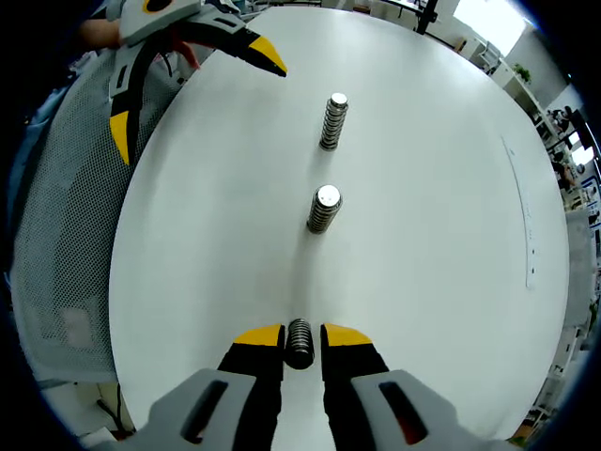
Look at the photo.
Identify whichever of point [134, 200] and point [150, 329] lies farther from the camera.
point [134, 200]

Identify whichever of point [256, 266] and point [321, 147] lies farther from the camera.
point [321, 147]

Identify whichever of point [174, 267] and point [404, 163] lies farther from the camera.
point [404, 163]

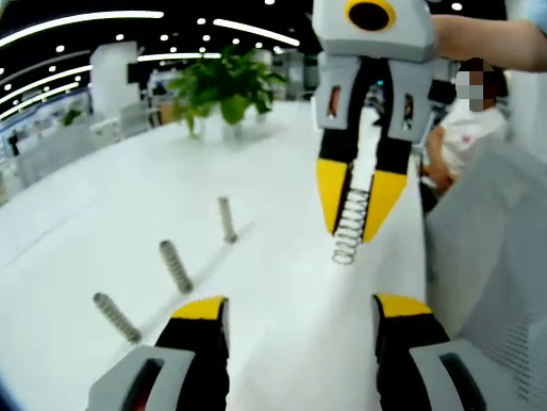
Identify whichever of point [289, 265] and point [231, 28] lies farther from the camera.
point [231, 28]

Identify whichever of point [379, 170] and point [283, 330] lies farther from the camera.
point [283, 330]

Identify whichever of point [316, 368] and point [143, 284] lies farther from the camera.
point [143, 284]

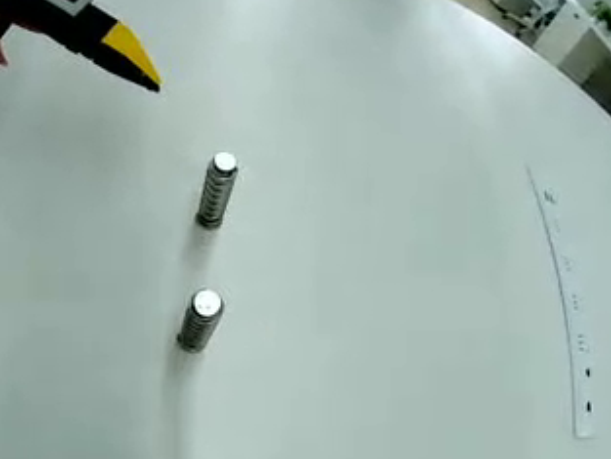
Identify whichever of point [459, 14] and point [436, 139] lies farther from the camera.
point [459, 14]

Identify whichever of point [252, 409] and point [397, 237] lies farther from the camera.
point [397, 237]

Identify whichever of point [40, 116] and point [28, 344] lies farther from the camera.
point [40, 116]

